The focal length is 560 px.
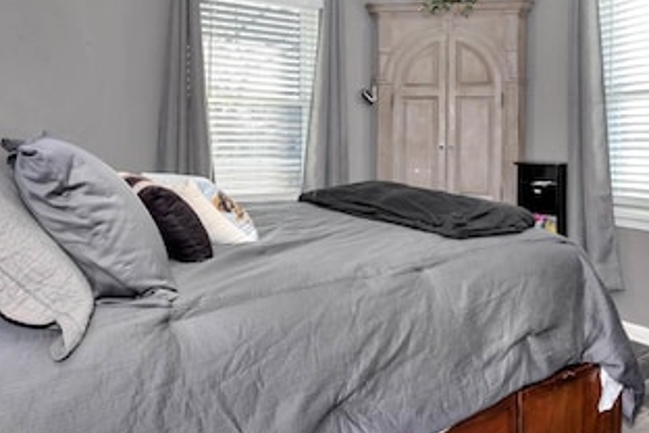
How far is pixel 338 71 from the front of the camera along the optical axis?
3.91 metres

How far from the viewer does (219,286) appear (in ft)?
4.62

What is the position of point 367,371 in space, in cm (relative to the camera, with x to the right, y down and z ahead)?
(12, 38, 143)

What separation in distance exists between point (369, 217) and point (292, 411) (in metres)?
1.16

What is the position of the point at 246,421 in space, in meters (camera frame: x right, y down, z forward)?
(-0.15, 0.42, 1.26)

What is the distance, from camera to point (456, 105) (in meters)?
3.89

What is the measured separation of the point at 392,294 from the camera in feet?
4.91

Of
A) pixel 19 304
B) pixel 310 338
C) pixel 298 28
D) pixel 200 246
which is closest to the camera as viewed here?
pixel 19 304

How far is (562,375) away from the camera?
1.81 metres

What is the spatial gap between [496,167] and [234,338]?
298 cm

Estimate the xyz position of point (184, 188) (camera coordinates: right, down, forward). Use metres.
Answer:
(-0.48, -0.11, 2.06)

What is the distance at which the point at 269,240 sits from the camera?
1.95 m

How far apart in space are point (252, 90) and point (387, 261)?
2529 millimetres

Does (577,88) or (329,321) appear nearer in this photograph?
(329,321)

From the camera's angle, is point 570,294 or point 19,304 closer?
point 19,304

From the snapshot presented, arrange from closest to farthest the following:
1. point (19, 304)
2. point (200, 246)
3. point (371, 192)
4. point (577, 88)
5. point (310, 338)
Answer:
1. point (19, 304)
2. point (310, 338)
3. point (200, 246)
4. point (371, 192)
5. point (577, 88)

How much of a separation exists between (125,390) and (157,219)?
25.4 inches

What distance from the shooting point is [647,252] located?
319cm

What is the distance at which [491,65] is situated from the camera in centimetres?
376

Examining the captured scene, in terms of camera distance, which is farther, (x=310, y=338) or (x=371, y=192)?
(x=371, y=192)

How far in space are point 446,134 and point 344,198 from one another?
1.63 m

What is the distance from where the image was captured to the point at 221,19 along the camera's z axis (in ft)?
12.2

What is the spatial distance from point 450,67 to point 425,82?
0.69ft
